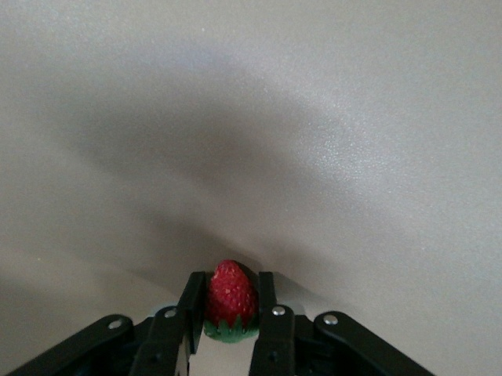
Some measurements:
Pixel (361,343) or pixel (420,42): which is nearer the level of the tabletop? It's pixel (420,42).
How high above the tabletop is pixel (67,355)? Its height is 6.6 cm.
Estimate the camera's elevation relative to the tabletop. It's 14.4 cm up.
